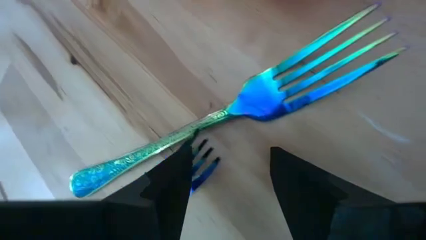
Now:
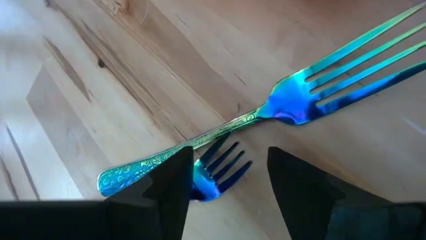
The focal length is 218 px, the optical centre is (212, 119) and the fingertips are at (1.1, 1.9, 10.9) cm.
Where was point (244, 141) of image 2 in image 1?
[215, 138]
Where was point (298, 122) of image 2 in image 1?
[266, 118]
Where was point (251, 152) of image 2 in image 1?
[222, 148]
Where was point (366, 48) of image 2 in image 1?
[328, 46]
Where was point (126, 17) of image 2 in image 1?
[99, 13]
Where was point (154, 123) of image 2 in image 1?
[127, 121]
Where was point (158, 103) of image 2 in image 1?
[132, 100]
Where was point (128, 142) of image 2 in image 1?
[102, 141]
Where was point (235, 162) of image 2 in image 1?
[205, 159]
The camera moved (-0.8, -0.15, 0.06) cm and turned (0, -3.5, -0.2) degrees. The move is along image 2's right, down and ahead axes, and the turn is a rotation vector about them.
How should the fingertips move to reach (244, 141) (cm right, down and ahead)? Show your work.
Same point in image 1: (215, 138)
Lens distortion: small
Without the rotation = (215, 138) rotated by (0, 3.5, 0.2) degrees = (228, 138)
Disparity in x = 228 - 244 = -16 px
Pixels from centre = 228 - 212 = 16 px
Depth = (focal length × move right - pixels from centre × move ahead) / disparity = (218 × (-0.8) - 16 × 0.06) / (-16) = (-174.4 - 0.96) / (-16) = -175.36 / (-16) = 11.0 cm
Right of the camera = (x - centre x) × depth / focal length = (244 - 212) × 11.0 / 218 = 1.6 cm
Down from the camera = (y - centre y) × depth / focal length = (141 - 119) × 11.0 / 218 = 1.1 cm
From the fingertips = (right, down, depth) - fingertips = (1.6, 1.1, 11.0) - (1.1, 1.9, 10.9) = (0.5, -0.8, 0.1) cm
Would the fingertips close on that exact spot? yes
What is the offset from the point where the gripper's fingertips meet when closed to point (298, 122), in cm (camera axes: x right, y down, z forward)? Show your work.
Same point in image 1: (266, 118)
Lens distortion: small
Without the rotation = (266, 118) rotated by (0, 3.5, 0.2) degrees = (280, 118)
Disparity in x = 280 - 298 = -18 px
Pixels from centre = 280 - 212 = 68 px
Depth = (focal length × move right - pixels from centre × move ahead) / disparity = (218 × (-0.8) - 68 × 0.06) / (-18) = (-174.4 - 4.08) / (-18) = -178.48 / (-18) = 9.9 cm
Right of the camera = (x - centre x) × depth / focal length = (298 - 212) × 9.9 / 218 = 3.9 cm
Down from the camera = (y - centre y) × depth / focal length = (122 - 119) × 9.9 / 218 = 0.1 cm
From the fingertips = (right, down, depth) - fingertips = (3.9, 0.1, 9.9) - (1.1, 1.9, 10.9) = (2.8, -1.8, -1.0) cm
Would the fingertips close on that exact spot? no
